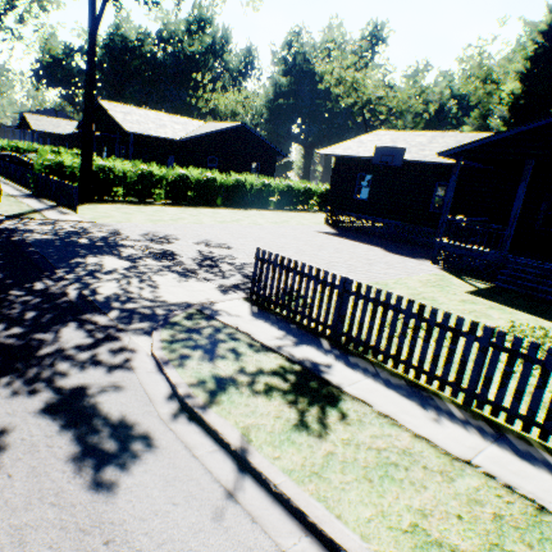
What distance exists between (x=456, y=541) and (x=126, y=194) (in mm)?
25320

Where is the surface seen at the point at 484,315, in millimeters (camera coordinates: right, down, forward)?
(5476, 1049, 11396)

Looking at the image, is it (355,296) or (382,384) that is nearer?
(382,384)

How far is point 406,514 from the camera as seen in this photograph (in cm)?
390

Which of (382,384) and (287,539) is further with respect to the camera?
(382,384)

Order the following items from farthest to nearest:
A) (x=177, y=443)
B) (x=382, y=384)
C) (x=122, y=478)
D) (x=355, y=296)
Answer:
(x=355, y=296) → (x=382, y=384) → (x=177, y=443) → (x=122, y=478)

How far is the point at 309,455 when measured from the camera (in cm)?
445

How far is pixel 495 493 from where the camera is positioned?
440cm

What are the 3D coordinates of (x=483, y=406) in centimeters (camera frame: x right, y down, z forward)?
(290, 184, 607)

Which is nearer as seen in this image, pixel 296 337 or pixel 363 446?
pixel 363 446

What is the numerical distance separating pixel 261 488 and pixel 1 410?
9.87ft

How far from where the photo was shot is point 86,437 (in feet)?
13.9

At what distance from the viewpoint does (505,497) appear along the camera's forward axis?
4.37 meters

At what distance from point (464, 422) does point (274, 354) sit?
2810 mm

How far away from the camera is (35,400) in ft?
15.2

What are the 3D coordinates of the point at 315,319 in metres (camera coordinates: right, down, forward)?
(0.74, 0.85, 8.13)

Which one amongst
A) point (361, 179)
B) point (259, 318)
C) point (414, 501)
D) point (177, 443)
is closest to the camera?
point (414, 501)

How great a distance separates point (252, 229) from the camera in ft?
68.0

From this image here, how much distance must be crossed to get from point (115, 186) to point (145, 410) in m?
22.5

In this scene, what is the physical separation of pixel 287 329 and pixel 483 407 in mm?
3367

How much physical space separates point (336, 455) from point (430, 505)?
98cm

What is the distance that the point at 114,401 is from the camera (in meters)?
4.90

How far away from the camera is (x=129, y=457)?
4078mm
